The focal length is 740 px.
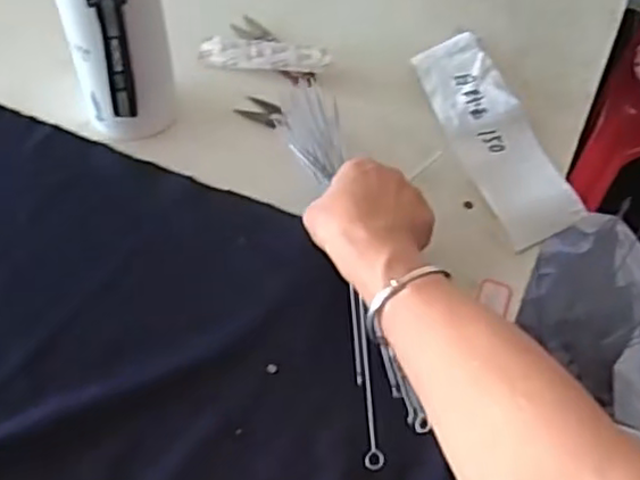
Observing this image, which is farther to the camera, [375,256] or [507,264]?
[507,264]

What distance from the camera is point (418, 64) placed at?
2.301 feet

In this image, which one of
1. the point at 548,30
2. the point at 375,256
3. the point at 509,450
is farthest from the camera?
the point at 548,30

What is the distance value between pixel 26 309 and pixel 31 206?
9.4 centimetres

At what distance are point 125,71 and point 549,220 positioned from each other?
1.162ft

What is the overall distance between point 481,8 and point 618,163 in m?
0.485

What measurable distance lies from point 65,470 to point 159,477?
58 mm

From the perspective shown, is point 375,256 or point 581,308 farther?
point 581,308

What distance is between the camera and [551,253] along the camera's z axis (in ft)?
2.755

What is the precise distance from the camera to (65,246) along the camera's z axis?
578 mm

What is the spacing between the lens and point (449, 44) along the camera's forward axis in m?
0.721

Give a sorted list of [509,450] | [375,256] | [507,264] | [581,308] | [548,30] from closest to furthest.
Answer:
[509,450], [375,256], [507,264], [548,30], [581,308]

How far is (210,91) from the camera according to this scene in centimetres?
68.5

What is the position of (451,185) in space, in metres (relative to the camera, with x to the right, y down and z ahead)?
(0.114, -0.047, 0.627)

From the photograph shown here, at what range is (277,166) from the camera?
61.3cm

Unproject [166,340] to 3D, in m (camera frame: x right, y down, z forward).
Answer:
(-0.106, 0.068, 0.535)

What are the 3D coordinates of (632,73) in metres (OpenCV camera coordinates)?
(0.467, -0.249, 1.065)

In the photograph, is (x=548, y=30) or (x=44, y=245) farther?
(x=548, y=30)

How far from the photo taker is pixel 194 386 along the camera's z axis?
1.690 ft

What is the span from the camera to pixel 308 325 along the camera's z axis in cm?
53.3

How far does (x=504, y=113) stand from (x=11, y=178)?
421 mm

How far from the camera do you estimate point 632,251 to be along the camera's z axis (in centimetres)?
86.2

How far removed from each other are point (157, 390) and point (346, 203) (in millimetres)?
178
